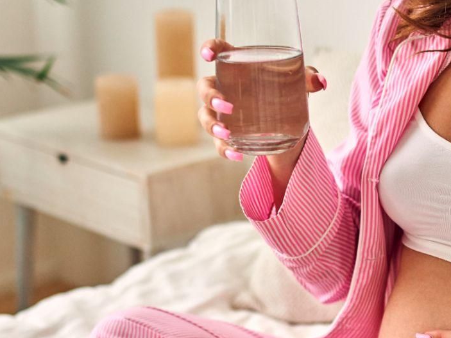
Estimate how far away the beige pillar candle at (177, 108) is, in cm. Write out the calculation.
Endpoints: (177, 77), (177, 147)
Actual size ≈ 14.9 cm
Apparent size = 147 - 77 = 70 px
Focal length ≈ 1150 px
Depth = focal length * actual size / apparent size = 1150 * 14.9 / 70 = 244.8 cm
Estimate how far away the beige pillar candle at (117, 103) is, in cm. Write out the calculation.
Endpoints: (115, 73), (119, 141)
Actual size ≈ 14.8 cm
Apparent size = sqrt((119 - 115)^2 + (141 - 73)^2) = 68 px
Depth = focal length * actual size / apparent size = 1150 * 14.8 / 68 = 250.3 cm
